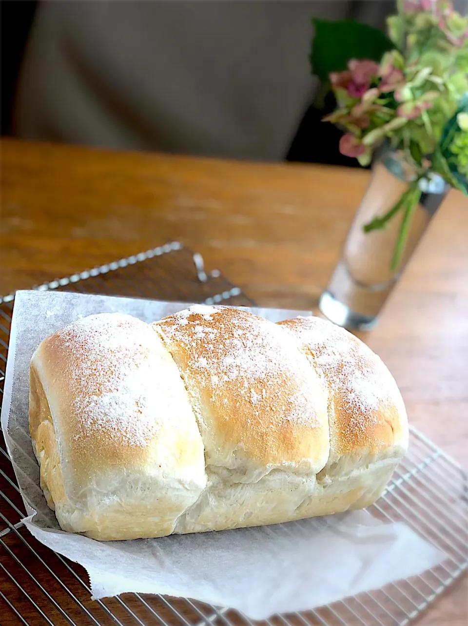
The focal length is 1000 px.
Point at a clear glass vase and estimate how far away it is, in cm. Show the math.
Pixel: (377, 246)
Edge pixels: (341, 325), (411, 169)
Size in the image = √((411 − 341)² + (325 − 169)²) = 171 px
Physical size ≈ 12.6 cm
Distance from the camera = focal length × physical size ÷ size in the image = 1000 × 12.6 ÷ 171 = 73.7 cm
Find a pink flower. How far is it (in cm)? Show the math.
Pixel: (355, 77)
Edge pixels: (333, 87), (378, 66)
Size in the image = √((378 − 333)² + (87 − 66)²) = 50 px
Physical size ≈ 3.3 cm
Distance from the camera = focal length × physical size ÷ size in the image = 1000 × 3.3 ÷ 50 = 66.0 cm
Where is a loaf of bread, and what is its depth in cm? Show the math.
Pixel: (207, 423)
Edge pixels: (29, 423), (405, 418)
Size in the image = √((405 − 29)² + (423 − 418)²) = 376 px
Physical size ≈ 20.8 cm
Distance from the camera = focal length × physical size ÷ size in the image = 1000 × 20.8 ÷ 376 = 55.3 cm
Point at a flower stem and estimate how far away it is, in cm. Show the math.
Pixel: (406, 224)
Edge pixels: (393, 271), (417, 180)
Size in the image = √((417 − 393)² + (271 − 180)²) = 94 px
Physical size ≈ 6.5 cm
Distance from the camera = focal length × physical size ÷ size in the image = 1000 × 6.5 ÷ 94 = 69.1 cm
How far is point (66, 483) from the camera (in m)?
0.52
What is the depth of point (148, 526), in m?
0.54
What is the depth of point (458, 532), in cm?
62.5
